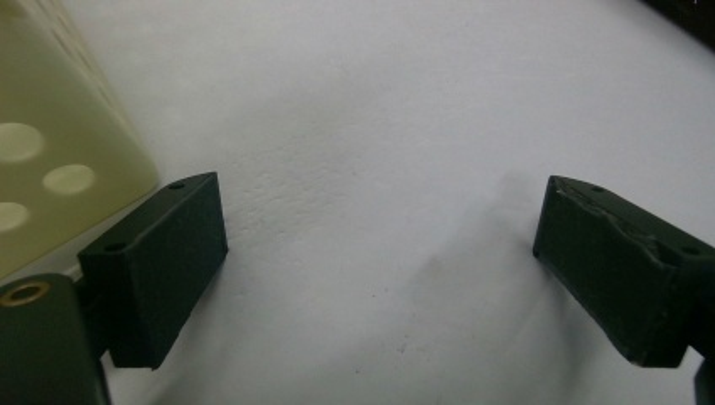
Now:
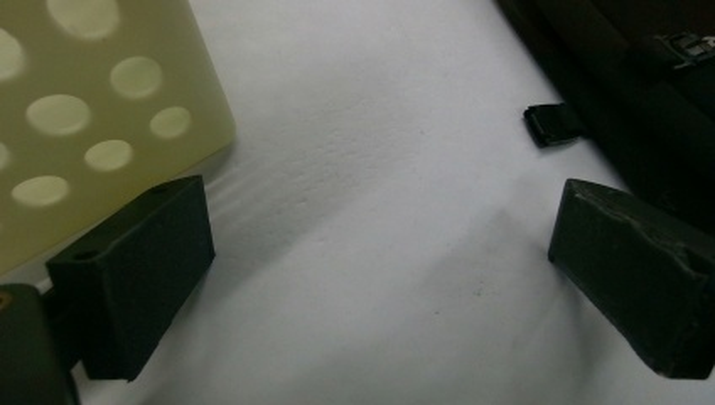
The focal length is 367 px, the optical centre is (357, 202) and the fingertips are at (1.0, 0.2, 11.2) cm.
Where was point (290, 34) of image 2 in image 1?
[225, 70]
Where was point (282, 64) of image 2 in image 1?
[215, 102]
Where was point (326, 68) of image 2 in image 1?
[260, 105]
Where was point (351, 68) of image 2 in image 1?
[286, 105]
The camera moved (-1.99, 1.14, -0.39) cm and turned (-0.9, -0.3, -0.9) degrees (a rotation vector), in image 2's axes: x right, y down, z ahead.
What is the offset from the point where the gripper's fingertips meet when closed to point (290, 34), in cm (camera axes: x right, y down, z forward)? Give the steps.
In image 1: (225, 70)
Lens distortion: small
Without the rotation = (225, 70) rotated by (0.9, 0.3, 0.9) degrees = (229, 62)
Disparity in x = 229 - 290 = -61 px
Pixels from centre = 229 - 357 = -128 px
Depth = (focal length * move right - pixels from centre * move ahead) / disparity = (367 * (-1.99) - (-128) * (-0.39)) / (-61) = (-730.33 - 49.92) / (-61) = -780.25 / (-61) = 12.8 cm
Right of the camera = (x - centre x) * depth / focal length = (290 - 357) * 12.8 / 367 = -2.3 cm
Down from the camera = (y - centre y) * depth / focal length = (34 - 202) * 12.8 / 367 = -5.9 cm
Offset = (right, down, depth) - fingertips = (-2.3, -5.9, 12.8) - (1.0, 0.2, 11.2) = (-3.3, -6.1, 1.6) cm
Is that point where the fingertips would close? no
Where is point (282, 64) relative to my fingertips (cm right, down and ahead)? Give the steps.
In image 1: (215, 102)
Lens distortion: small
Without the rotation = (215, 102) rotated by (0.9, 0.3, 0.9) degrees = (218, 94)
Disparity in x = 218 - 282 = -64 px
Pixels from centre = 218 - 357 = -139 px
Depth = (focal length * move right - pixels from centre * move ahead) / disparity = (367 * (-1.99) - (-139) * (-0.39)) / (-64) = (-730.33 - 54.21) / (-64) = -784.54 / (-64) = 12.3 cm
Right of the camera = (x - centre x) * depth / focal length = (282 - 357) * 12.3 / 367 = -2.5 cm
Down from the camera = (y - centre y) * depth / focal length = (64 - 202) * 12.3 / 367 = -4.6 cm
Offset = (right, down, depth) - fingertips = (-2.5, -4.6, 12.3) - (1.0, 0.2, 11.2) = (-3.5, -4.8, 1.1) cm
Is that point where the fingertips would close? no
